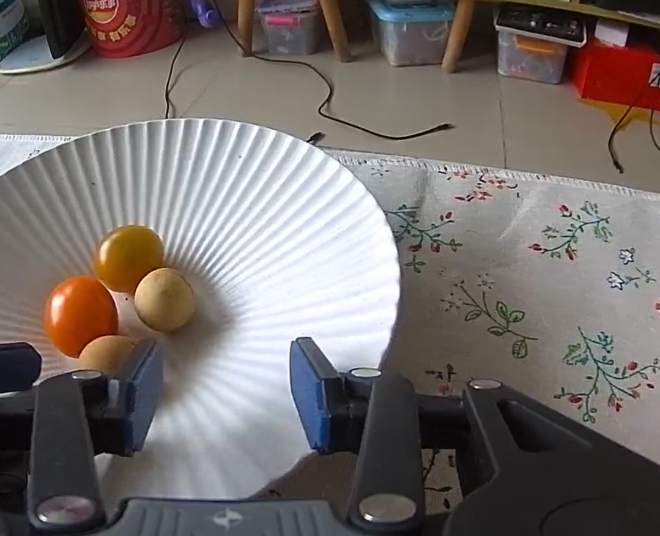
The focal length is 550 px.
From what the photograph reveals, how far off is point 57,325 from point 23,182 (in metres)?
0.09

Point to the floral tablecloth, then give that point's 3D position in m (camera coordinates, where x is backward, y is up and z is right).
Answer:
[597,313], at (-0.221, -0.021, 0.120)

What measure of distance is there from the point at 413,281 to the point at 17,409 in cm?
17.7

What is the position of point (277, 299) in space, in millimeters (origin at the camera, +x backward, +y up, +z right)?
(-207, -12, -20)

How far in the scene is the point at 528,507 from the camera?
0.06 m

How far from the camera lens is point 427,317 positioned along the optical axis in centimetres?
21.9

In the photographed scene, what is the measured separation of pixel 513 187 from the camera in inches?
10.72

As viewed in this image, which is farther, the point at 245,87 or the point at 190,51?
the point at 190,51

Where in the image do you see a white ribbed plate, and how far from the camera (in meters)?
(267, 195), 0.235 meters

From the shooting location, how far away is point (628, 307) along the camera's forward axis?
8.75 inches

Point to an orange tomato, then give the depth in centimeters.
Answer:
[80, 314], 18.7 centimeters

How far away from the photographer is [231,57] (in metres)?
1.09

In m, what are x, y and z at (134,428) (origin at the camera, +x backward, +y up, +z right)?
(-0.091, -0.030, -0.034)

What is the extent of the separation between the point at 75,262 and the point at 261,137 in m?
0.10

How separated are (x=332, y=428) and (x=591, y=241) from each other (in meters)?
0.20

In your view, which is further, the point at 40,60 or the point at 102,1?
the point at 40,60

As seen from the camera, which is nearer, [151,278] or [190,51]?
[151,278]

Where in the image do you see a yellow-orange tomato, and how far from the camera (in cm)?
(128, 255), 20.9 cm

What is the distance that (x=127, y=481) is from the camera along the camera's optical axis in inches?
5.63

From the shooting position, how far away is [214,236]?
0.771 ft

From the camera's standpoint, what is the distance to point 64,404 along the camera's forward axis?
0.08 m
